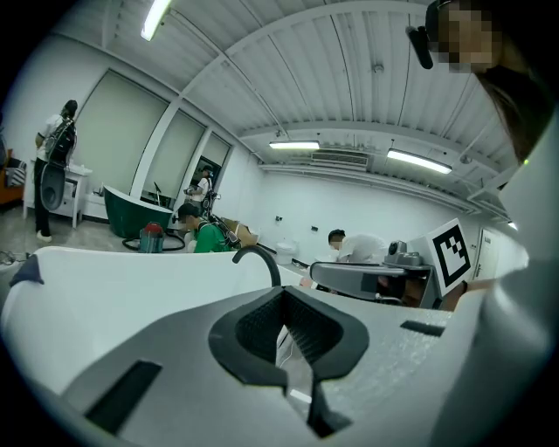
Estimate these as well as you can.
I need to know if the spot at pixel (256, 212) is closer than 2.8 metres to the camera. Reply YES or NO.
NO.
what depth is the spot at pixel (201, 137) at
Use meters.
2.61
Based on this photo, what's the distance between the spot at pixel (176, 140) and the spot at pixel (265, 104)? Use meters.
2.06
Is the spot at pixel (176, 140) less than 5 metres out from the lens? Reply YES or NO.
YES.
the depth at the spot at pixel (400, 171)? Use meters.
2.43
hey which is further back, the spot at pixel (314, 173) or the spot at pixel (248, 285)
spot at pixel (314, 173)
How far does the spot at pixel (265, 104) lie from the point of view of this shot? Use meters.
1.78
